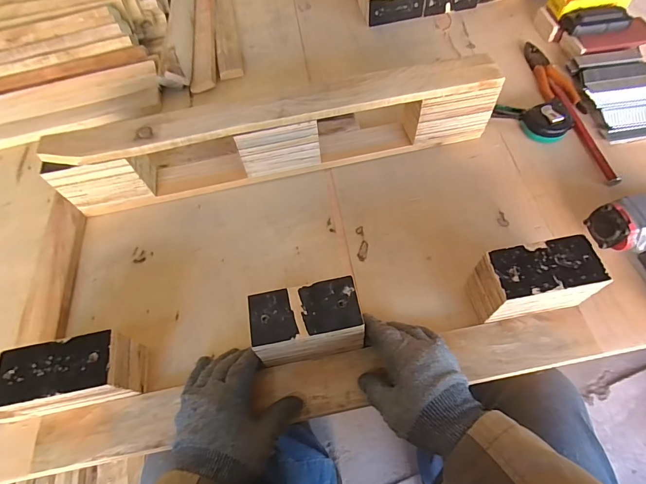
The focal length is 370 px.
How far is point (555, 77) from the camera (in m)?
0.661
